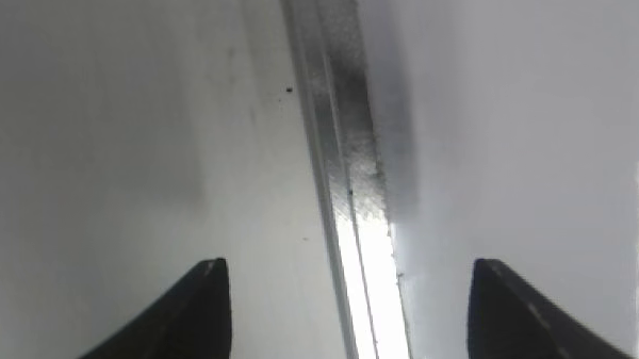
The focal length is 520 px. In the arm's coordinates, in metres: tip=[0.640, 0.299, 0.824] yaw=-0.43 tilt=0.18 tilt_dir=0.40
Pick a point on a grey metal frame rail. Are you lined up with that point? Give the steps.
Grey metal frame rail: pixel (336, 166)
Going straight down, the gripper lands at: (318, 220)
Gap right in the picture ≈ 0.006 m
Gap up in the picture ≈ 0.019 m
Picture right, in the arm's axes = (cos(yaw), sin(yaw)) = (cos(-0.43), sin(-0.43)) = (0.909, -0.417)
Picture up, in the arm's axes = (-sin(yaw), cos(yaw)) = (0.417, 0.909)
Move = gap right × picture right + gap up × picture up = 0.006 × (0.909, -0.417) + 0.019 × (0.417, 0.909) = (0.013, 0.015) m
Target = tip + move = (0.640, 0.299) + (0.013, 0.015) = (0.653, 0.314) m
Distance to move = √(0.013² + 0.015²) = 0.01985 m
Lined up (within 0.02 m)? 0.01985 < 0.02, so yes
